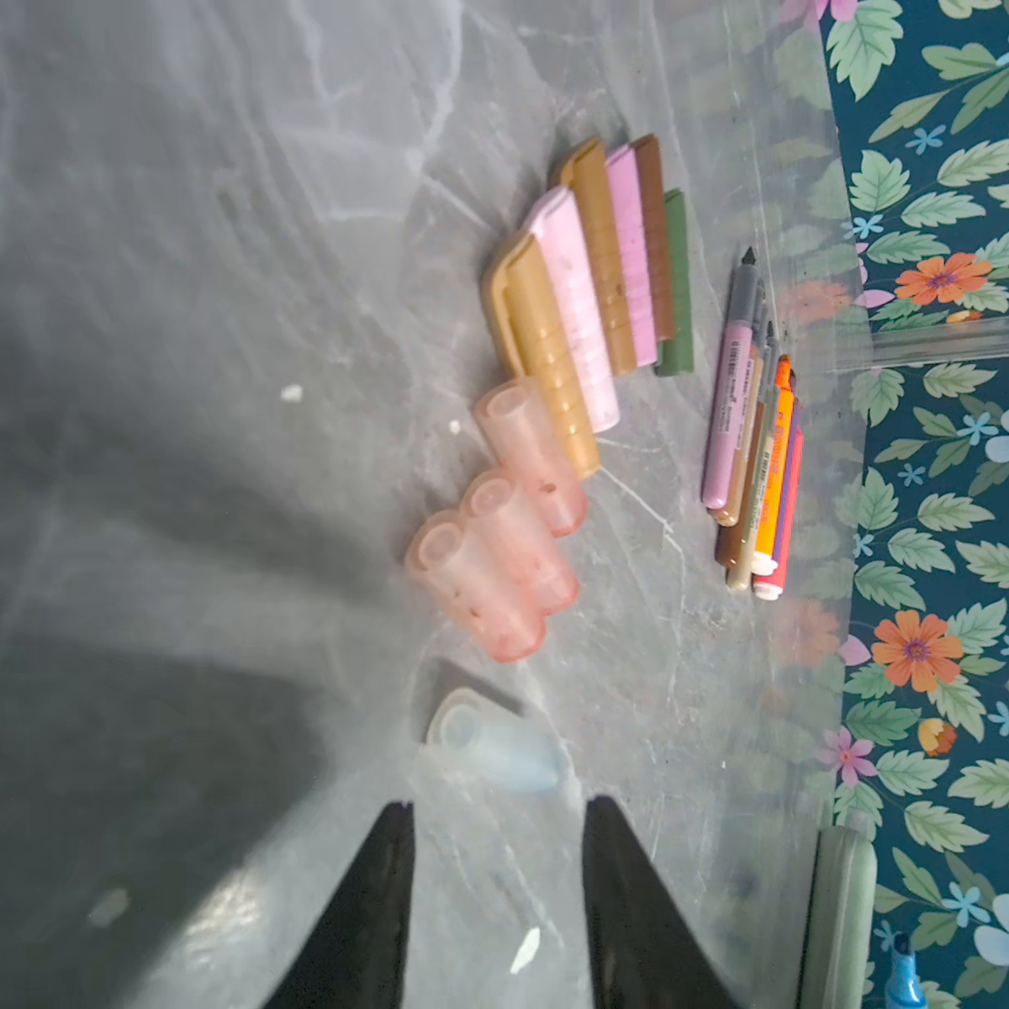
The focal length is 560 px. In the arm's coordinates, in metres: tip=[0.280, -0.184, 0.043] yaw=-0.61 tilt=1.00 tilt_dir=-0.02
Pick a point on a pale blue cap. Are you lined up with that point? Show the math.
Pale blue cap: at (497, 742)
Spot straight below the gripper: (373, 784)
Gap right in the image ≈ 0.033 m
Gap up in the image ≈ -0.001 m
Image right, in the arm's axes = (cos(yaw), sin(yaw)) = (cos(-0.61), sin(-0.61)) = (0.820, -0.573)
Image up, in the arm's axes = (-sin(yaw), cos(yaw)) = (0.573, 0.820)
Move = gap right * image right + gap up * image up = 0.033 * (0.820, -0.573) + (-0.001) * (0.573, 0.820) = (0.026, -0.020) m
New position = tip + move = (0.280, -0.184) + (0.026, -0.020) = (0.306, -0.204) m
Length of the move = sqrt(0.026^2 + (-0.020)^2) = 0.033 m
Lined up (within 0.02 m)? 0.033 >= 0.02, so no
